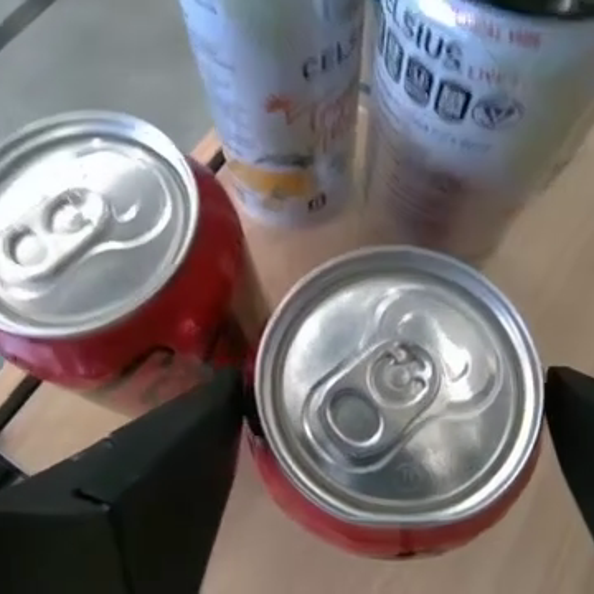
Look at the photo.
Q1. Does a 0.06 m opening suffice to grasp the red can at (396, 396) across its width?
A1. Yep

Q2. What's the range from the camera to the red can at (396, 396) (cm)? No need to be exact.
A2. 9

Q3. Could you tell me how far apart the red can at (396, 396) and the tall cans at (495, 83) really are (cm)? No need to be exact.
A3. 6

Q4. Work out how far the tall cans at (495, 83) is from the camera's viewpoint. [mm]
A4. 104

